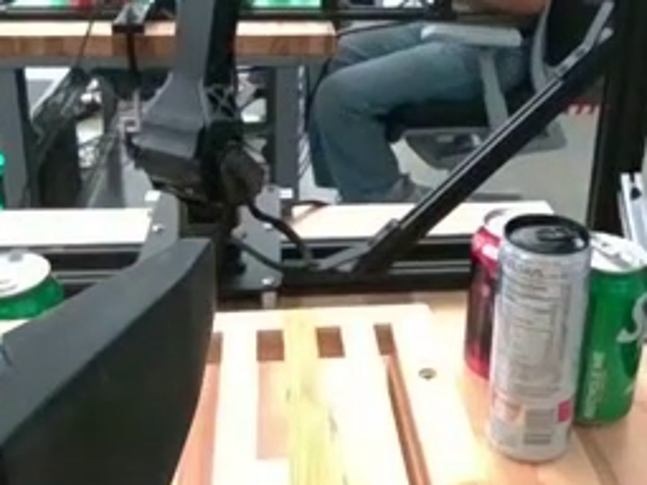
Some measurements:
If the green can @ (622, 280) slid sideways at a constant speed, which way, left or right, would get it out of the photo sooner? right
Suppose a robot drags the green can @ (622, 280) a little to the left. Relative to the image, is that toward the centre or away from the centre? toward the centre
